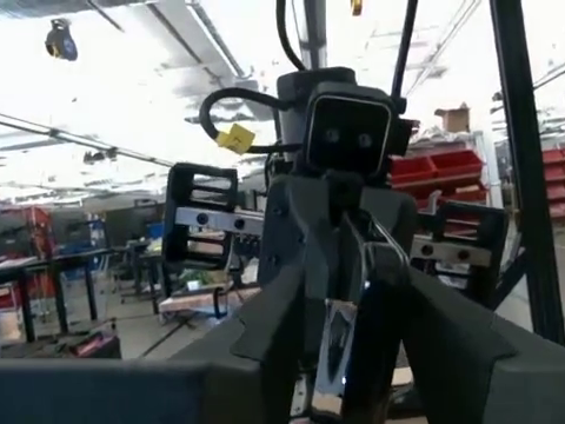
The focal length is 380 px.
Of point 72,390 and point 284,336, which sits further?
point 284,336

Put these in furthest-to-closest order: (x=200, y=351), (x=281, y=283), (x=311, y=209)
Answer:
(x=311, y=209) → (x=281, y=283) → (x=200, y=351)

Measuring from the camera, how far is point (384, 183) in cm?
22.6

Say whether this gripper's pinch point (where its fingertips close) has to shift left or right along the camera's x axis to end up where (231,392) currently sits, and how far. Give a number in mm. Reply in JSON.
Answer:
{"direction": "left", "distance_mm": 26}

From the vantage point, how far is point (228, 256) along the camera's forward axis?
0.708 ft

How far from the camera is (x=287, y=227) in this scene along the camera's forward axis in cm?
18.5

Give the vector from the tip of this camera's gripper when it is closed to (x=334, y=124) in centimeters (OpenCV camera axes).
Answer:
(0.9, -7.0, 10.7)

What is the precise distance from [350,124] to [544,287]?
0.518 meters

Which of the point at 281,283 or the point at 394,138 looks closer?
the point at 281,283

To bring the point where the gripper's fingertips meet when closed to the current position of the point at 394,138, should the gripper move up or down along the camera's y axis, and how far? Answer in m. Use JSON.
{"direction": "up", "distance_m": 0.062}

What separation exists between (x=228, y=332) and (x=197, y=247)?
0.153m

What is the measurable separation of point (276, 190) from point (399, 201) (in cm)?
6.1

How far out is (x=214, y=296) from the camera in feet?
7.801

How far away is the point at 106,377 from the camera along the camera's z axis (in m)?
0.036

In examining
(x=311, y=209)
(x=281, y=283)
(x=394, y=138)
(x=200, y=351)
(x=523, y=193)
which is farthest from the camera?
(x=523, y=193)

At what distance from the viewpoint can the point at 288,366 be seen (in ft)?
0.247

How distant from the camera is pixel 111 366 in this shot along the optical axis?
3.5 centimetres

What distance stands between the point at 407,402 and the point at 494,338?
62.4 cm

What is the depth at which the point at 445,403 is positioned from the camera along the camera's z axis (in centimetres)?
7.3

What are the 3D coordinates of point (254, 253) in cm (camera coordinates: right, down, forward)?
(-1.5, 2.3, 21.2)

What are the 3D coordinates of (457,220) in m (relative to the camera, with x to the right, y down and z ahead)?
(0.097, 0.005, 0.203)

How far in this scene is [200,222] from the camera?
0.693 ft

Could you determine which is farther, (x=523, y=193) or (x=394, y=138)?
(x=523, y=193)

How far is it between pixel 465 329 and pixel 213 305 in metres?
2.413

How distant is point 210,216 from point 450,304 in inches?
6.03

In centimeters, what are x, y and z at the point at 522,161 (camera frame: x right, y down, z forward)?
(37.1, -7.8, 55.5)

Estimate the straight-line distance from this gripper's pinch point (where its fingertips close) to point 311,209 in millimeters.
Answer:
71
